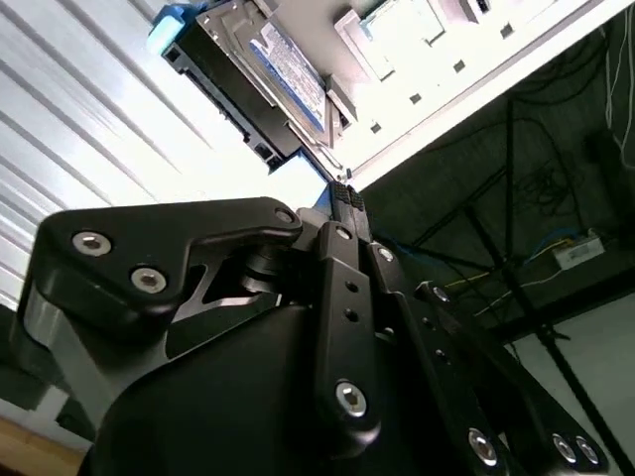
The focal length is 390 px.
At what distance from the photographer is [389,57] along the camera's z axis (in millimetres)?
286

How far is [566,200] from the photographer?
1.304 metres

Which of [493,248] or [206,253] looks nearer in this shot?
[206,253]

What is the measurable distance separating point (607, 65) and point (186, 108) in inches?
48.99

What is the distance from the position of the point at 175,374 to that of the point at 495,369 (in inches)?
3.09

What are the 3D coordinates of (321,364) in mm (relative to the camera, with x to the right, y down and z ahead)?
(1, 22, 68)

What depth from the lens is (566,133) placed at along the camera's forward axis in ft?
3.876

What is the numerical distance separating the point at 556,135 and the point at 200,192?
119.9cm

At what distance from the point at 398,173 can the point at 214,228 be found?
1208mm

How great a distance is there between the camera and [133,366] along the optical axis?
67 mm

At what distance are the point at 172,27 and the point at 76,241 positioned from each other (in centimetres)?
11.0

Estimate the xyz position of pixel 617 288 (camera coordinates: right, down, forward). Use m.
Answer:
(1.182, 0.204, 1.522)

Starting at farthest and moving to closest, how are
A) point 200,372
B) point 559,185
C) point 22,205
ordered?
point 559,185 > point 22,205 > point 200,372

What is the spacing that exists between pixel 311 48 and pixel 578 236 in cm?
145.1

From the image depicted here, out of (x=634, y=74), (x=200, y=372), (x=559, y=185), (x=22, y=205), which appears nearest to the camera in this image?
(x=200, y=372)

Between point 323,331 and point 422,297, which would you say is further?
point 422,297

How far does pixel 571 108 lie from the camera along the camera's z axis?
1.142 metres

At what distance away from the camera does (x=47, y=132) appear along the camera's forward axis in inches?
13.32

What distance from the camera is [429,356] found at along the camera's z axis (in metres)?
0.083

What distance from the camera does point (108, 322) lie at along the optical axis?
0.068m

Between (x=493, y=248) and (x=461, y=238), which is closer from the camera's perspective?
(x=493, y=248)

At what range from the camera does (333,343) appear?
74 mm

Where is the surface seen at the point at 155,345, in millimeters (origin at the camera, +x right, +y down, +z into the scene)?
(-30, 21, 73)
